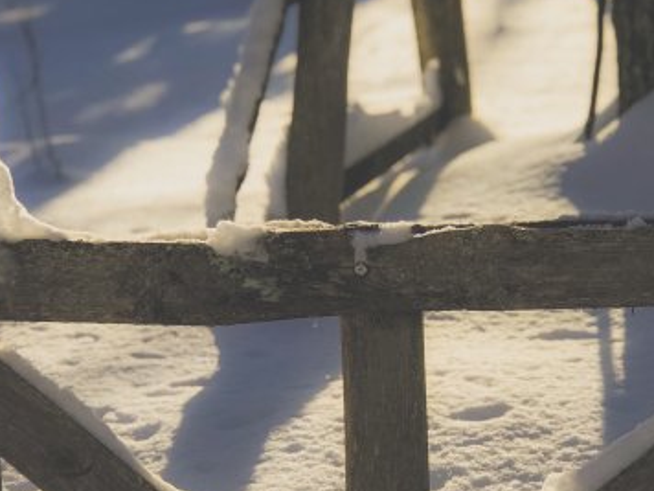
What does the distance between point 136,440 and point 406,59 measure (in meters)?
5.50

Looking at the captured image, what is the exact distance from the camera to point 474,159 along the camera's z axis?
212 inches

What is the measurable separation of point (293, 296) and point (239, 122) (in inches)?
98.7

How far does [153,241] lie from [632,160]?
8.70ft

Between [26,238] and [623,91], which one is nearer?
[26,238]

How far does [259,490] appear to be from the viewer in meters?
3.39

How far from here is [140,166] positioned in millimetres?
7433

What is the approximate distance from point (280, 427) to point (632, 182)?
1.58 meters

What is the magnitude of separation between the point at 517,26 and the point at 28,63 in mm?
3684

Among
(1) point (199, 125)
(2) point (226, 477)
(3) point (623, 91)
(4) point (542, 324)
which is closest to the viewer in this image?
(2) point (226, 477)

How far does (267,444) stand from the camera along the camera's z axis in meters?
3.65

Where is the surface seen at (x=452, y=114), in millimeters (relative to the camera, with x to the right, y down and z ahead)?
(545, -564, 6314)

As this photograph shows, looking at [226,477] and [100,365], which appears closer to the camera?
[226,477]

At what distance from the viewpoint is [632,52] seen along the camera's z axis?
5.03 meters

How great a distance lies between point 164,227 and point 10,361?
10.3 feet

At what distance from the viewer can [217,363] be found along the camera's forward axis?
4.34 m

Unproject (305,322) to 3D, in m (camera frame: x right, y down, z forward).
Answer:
(-0.07, 0.25, 4.69)

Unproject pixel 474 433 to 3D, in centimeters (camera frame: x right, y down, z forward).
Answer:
(36, 46, 356)

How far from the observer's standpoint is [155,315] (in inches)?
96.1

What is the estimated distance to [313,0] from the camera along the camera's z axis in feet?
15.8

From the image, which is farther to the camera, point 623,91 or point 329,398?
point 623,91

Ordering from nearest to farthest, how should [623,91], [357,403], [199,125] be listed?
[357,403] → [623,91] → [199,125]

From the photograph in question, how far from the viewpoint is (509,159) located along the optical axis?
5.21 meters
